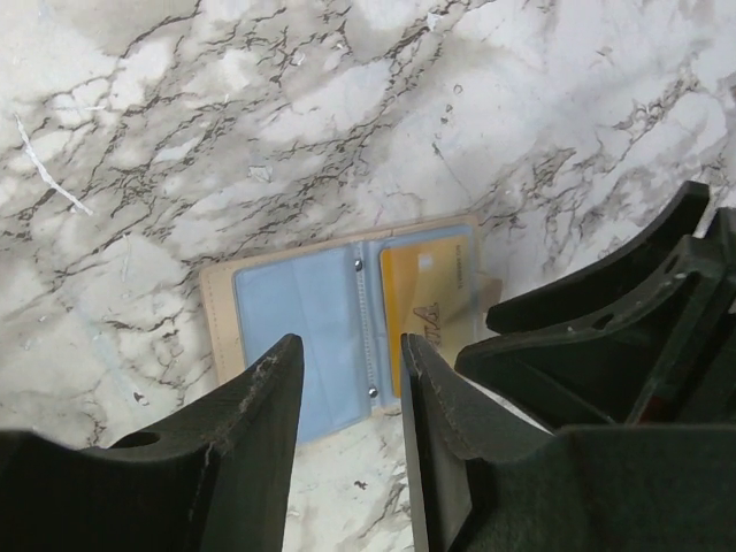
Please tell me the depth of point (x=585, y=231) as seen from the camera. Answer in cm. 34.1 cm
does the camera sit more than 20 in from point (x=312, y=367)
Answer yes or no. no
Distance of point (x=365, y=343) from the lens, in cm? 27.0 cm
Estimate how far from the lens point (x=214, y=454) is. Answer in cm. 6.3 cm
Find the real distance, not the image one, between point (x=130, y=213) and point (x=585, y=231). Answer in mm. 283 mm
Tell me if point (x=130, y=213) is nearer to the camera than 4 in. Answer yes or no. no
